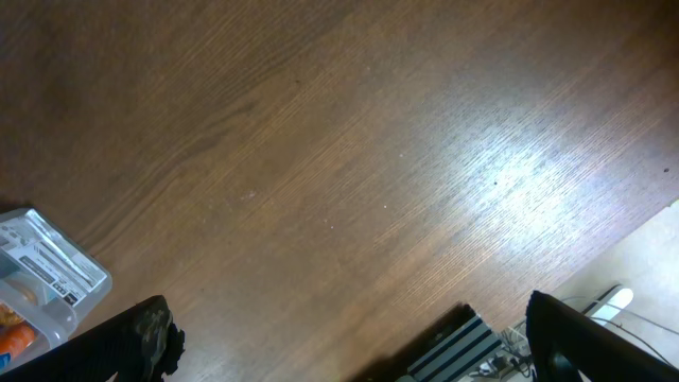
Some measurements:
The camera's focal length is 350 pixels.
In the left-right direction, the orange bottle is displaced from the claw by 33.4 centimetres left.
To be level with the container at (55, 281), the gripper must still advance 15.8 centimetres.
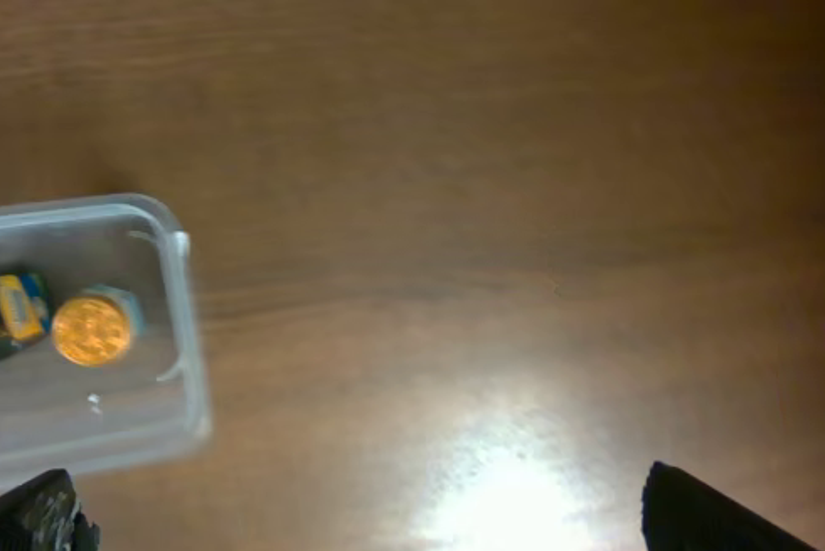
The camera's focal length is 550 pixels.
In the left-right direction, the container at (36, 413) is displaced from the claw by 20.3 centimetres left.
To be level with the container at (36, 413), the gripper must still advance 22.2 centimetres.
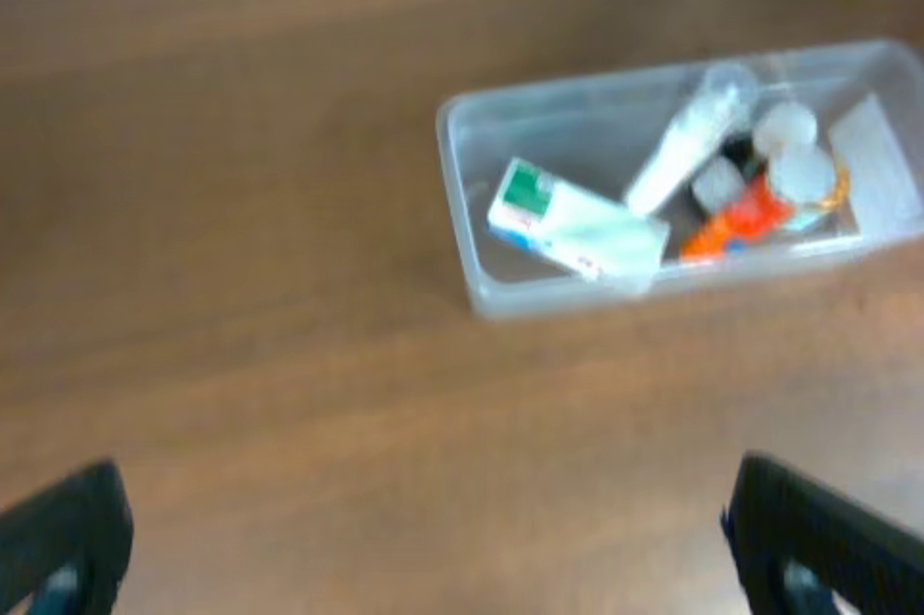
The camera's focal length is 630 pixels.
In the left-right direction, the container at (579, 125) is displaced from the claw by 10.0 centimetres right.
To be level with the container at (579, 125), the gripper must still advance 36.3 centimetres.
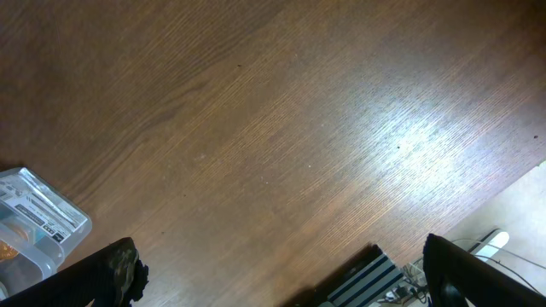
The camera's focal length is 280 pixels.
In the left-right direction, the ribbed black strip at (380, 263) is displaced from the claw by 15.4 centimetres right.
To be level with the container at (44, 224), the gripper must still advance 15.9 centimetres.
